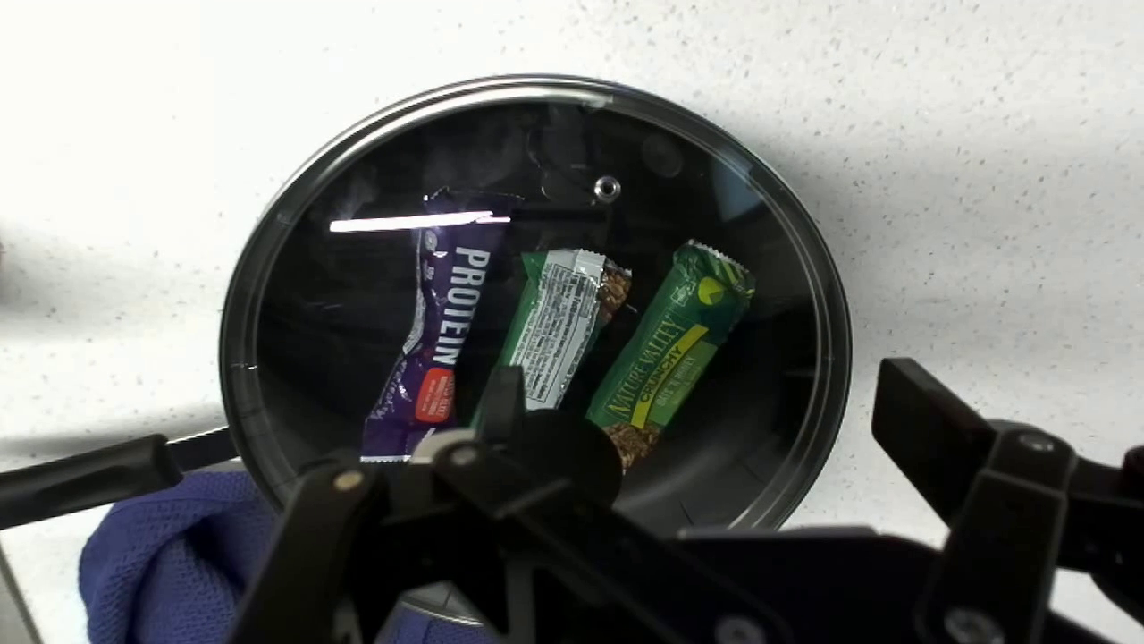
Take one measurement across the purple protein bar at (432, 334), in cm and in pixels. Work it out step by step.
True size ≈ 14.0 cm
Opposite edges: (400, 455), (470, 194)
Size in pixels = √((470 - 400)² + (455 - 194)²) = 270 px
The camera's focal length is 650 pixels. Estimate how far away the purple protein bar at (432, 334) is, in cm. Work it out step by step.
Depth = focal length · true size / size in pixels = 650 · 14.0 / 270 = 33.7 cm
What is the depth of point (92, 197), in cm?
31.0
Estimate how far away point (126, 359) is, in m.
0.34
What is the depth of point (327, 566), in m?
0.09
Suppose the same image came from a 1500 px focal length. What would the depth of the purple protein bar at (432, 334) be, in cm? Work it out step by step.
Depth = focal length · true size / size in pixels = 1500 · 14.0 / 270 = 77.8 cm
